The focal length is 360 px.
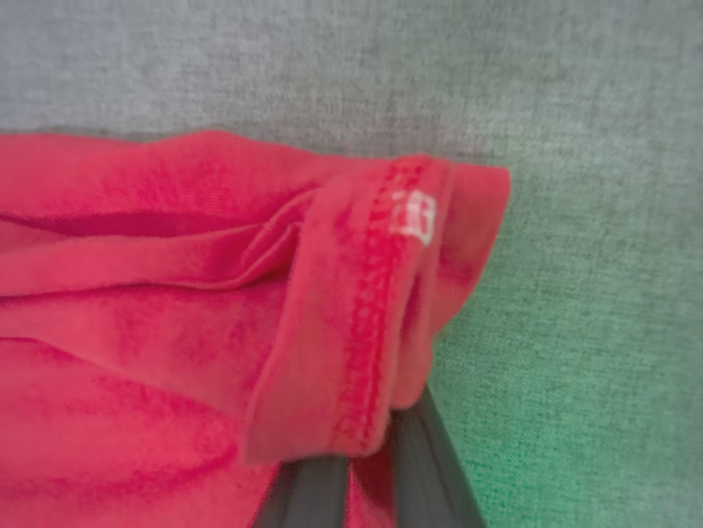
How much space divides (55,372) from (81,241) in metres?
0.04

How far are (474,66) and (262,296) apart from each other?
7.0cm

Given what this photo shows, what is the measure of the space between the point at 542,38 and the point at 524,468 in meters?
0.10

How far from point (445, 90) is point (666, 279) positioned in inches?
2.60

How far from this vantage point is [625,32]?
0.07 meters

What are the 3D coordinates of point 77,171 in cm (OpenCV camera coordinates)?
(-6.5, -2.2, 8.7)

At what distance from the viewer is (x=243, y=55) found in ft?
0.28

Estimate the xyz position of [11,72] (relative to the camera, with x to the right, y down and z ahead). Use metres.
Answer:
(-0.090, -0.051, 0.094)

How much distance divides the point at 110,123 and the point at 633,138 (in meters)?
0.12

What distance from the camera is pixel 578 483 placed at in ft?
0.29

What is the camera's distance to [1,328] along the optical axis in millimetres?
96

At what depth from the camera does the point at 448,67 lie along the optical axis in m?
0.08

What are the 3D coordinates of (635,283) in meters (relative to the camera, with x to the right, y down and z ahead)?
(0.065, 0.004, 0.079)

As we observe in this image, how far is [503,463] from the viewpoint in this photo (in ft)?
0.30

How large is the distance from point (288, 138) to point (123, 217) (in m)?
0.04

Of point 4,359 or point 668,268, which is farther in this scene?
point 4,359

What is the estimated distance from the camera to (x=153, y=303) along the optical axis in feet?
0.29

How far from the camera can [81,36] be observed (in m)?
0.09

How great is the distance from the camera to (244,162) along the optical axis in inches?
3.17
